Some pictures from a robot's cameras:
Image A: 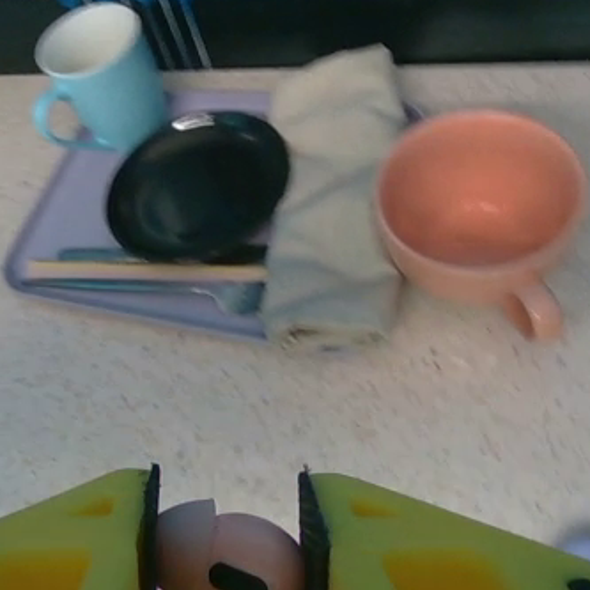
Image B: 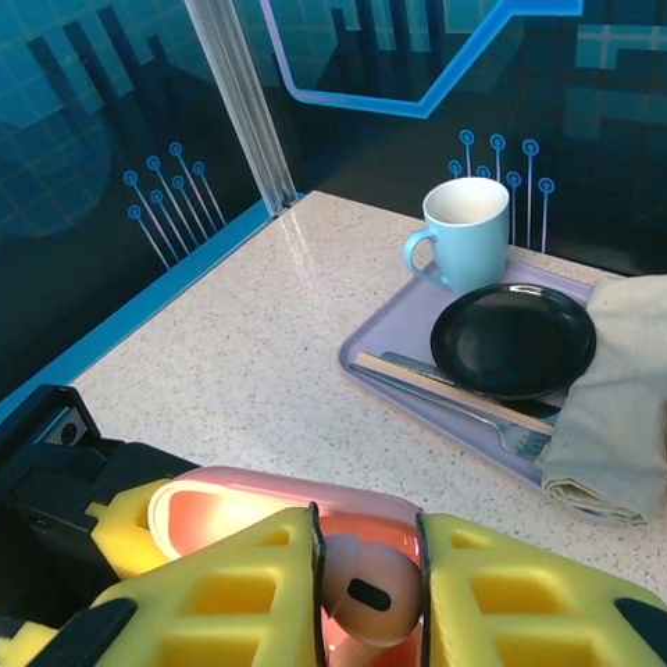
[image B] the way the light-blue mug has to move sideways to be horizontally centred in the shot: left.
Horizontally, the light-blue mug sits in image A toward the left.
